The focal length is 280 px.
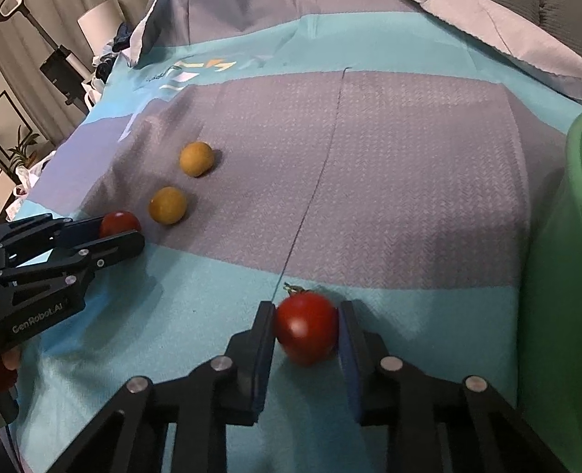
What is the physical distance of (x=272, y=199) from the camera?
0.567 feet

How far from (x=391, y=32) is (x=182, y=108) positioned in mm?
281

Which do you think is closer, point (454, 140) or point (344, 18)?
point (454, 140)

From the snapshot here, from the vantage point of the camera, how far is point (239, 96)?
22.5cm

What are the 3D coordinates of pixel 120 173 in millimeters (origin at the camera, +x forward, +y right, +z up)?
(203, -145, 53)

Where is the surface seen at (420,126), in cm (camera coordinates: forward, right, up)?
(15.8, 8.2, 7.2)

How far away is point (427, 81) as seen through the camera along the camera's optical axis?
0.166 metres

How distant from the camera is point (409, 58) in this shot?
247 mm

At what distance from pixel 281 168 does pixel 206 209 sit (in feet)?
0.190

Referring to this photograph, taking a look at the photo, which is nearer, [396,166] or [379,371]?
[379,371]

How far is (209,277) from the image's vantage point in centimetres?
15.6

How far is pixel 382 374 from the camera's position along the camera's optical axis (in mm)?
71

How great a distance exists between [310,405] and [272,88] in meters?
0.226

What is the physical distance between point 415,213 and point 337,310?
2.43 inches

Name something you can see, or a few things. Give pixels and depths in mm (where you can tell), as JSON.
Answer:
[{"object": "brighter red tomato", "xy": [306, 330], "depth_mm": 106}, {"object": "lamp", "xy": [59, 63]}]

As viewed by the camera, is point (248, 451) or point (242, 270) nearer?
point (248, 451)

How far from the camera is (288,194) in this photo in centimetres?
17.1

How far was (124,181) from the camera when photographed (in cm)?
20.3
